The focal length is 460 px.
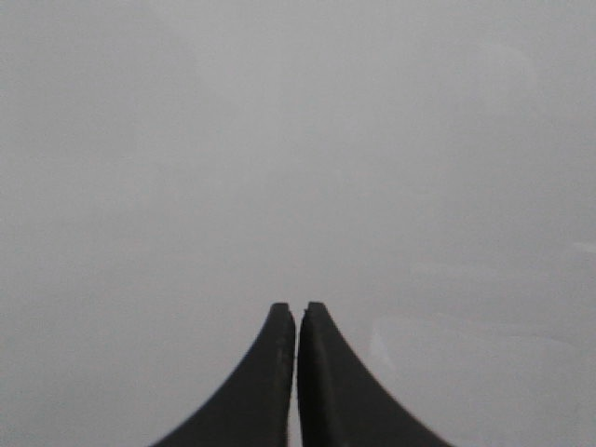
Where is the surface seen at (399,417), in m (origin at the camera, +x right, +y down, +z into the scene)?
(0.015, 0.031, 0.068)

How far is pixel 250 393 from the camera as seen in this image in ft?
0.242

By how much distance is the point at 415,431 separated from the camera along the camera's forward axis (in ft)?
0.213

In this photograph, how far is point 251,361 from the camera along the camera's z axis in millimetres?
84

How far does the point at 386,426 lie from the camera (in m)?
0.066

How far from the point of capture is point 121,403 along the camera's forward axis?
27.6cm

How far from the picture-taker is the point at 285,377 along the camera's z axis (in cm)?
8.1

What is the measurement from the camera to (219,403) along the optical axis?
0.232 feet

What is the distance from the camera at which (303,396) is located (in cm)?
9.6

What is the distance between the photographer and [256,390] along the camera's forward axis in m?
0.075

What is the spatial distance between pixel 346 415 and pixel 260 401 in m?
0.013

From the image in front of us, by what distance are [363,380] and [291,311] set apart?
29 millimetres

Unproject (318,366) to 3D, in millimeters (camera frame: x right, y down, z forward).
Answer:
(4, 29, 83)

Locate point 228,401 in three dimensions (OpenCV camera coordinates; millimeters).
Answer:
(-11, 30, 71)
